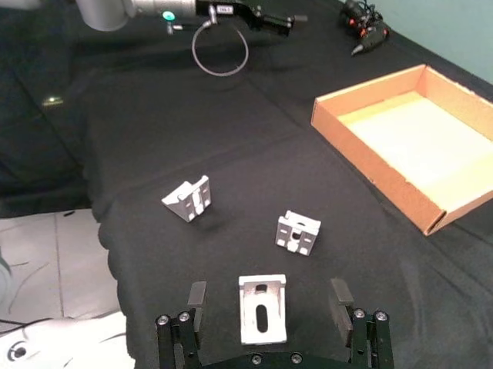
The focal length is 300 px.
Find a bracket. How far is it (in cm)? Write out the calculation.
Position in the image: (187, 201)
Edge pixels: (174, 212), (209, 184)
Size in pixels = √((209 − 174)² + (212 − 184)²) = 45 px
Actual size ≈ 4.6 cm
Distance from the camera = focal length × actual size ÷ size in pixels = 300 × 4.6 ÷ 45 = 30.7 cm
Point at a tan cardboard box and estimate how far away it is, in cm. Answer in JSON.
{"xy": [410, 127], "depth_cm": 41.2}
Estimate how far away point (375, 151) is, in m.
0.322
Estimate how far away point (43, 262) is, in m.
1.087
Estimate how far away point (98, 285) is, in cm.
103.1
